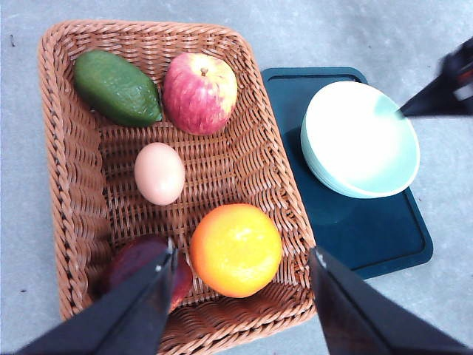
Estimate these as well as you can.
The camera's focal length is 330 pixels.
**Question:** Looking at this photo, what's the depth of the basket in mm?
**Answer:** 353 millimeters

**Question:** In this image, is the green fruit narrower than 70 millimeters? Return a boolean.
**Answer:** true

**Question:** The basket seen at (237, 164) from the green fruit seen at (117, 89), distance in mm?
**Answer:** 135 millimeters

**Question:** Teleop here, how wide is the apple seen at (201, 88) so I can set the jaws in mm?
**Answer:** 67 millimeters

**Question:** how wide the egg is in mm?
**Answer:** 42 millimeters

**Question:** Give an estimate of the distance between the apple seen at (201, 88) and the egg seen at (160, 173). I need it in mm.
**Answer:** 83 millimeters

